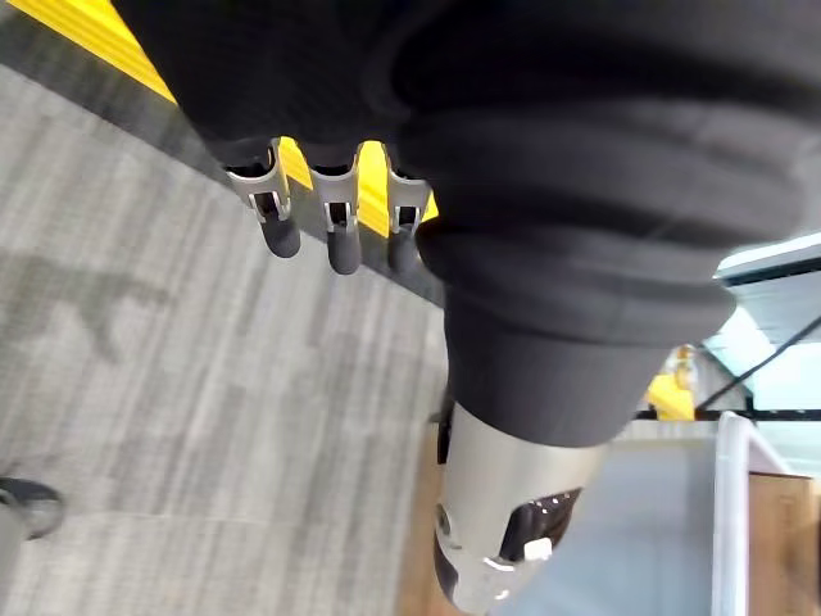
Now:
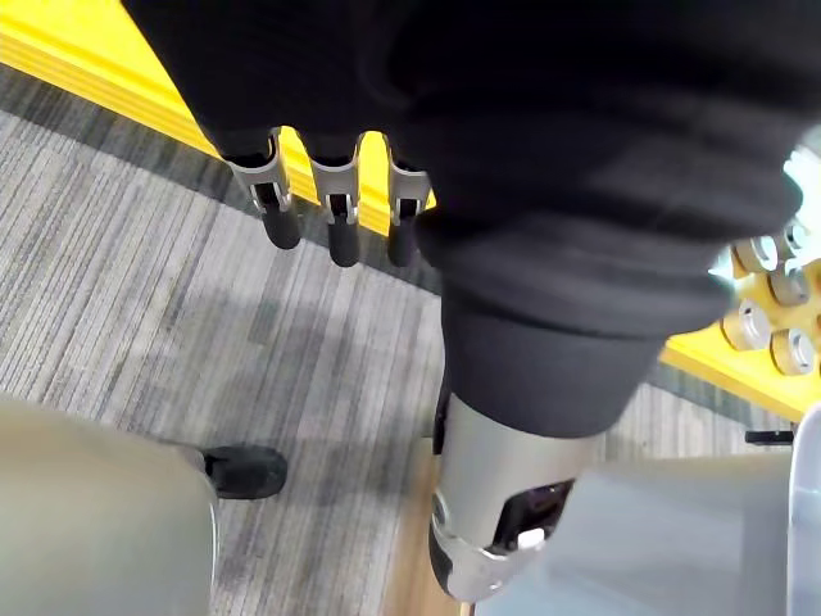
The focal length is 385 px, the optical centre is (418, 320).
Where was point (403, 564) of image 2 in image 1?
[410, 513]
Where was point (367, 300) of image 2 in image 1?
[385, 303]
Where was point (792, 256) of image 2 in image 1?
hidden
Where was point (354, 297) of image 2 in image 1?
[376, 300]
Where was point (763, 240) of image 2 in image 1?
hidden
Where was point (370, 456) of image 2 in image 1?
[388, 432]
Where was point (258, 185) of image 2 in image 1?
on the gripper
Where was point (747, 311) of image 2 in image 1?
hidden
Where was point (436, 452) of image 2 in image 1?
on the gripper
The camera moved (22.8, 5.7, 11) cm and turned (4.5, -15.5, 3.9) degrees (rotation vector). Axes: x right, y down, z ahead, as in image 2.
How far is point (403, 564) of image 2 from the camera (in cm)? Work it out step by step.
Same point in image 1: (410, 513)
Lens distortion: small
Corrected for the turn = (410, 513) rotated by (-4.5, 15.5, -3.9) degrees = (534, 557)
Shift in x = 534 − 403 = 131 px
Pixels from centre = 534 − 418 = 116 px
Depth = (focal length × move right − pixels from centre × move ahead) / shift = (385 × 22.8 − 116 × 11) / 131 = (8778 − 1276) / 131 = 7502 / 131 = 57.3 cm
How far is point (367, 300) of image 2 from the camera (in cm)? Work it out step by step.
Same point in image 1: (385, 303)
Lens distortion: small
Corrected for the turn = (385, 303) rotated by (-4.5, 15.5, -3.9) degrees = (490, 332)
Shift in x = 490 − 367 = 123 px
Pixels from centre = 490 − 418 = 72 px
Depth = (focal length × move right − pixels from centre × move ahead) / shift = (385 × 22.8 − 72 × 11) / 123 = (8778 − 792) / 123 = 7986 / 123 = 64.9 cm
